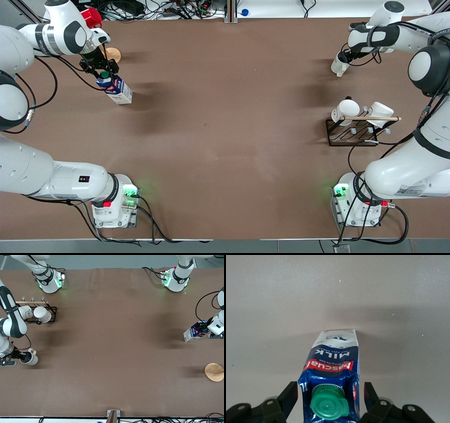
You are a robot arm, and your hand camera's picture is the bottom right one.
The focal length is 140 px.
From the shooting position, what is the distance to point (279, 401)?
0.116 m

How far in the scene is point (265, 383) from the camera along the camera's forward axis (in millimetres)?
354

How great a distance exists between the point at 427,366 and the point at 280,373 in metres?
0.361

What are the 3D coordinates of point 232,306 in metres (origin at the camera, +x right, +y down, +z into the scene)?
(-0.234, -0.073, 0.294)

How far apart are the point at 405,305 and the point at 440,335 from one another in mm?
106

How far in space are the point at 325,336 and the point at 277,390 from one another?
0.729 feet

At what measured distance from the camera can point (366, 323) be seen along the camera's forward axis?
0.296 meters

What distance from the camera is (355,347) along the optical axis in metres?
0.196

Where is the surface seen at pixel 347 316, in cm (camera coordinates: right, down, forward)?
(1.8, -5.1, 29.3)

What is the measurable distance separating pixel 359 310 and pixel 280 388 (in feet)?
0.931

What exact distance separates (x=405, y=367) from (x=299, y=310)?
0.281 metres

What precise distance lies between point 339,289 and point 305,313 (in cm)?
8.9

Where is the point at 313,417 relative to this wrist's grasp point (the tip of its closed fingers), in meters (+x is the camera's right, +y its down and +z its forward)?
(-0.015, 0.014, -0.032)

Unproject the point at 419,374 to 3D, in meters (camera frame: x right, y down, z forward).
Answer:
(0.196, 0.084, 0.330)

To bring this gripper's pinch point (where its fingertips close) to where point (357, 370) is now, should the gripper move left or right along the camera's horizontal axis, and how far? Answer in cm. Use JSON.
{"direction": "right", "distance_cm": 3.0}

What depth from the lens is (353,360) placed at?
0.160 meters

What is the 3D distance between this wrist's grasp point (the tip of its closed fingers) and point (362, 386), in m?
0.202

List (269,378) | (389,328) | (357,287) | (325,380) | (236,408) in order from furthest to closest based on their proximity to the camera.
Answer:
(269,378), (389,328), (357,287), (325,380), (236,408)

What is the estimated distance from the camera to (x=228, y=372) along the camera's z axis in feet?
1.138

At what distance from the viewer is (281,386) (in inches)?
13.97

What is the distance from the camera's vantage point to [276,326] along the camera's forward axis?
1.000ft

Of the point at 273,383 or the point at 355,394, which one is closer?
the point at 355,394

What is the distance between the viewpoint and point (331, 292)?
279mm

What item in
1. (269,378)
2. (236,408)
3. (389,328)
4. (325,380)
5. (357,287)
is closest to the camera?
(236,408)

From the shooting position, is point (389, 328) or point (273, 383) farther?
point (273, 383)

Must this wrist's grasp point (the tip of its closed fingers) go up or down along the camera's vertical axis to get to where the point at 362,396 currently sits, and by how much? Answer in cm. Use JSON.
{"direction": "down", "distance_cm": 8.3}

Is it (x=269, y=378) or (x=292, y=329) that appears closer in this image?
(x=292, y=329)
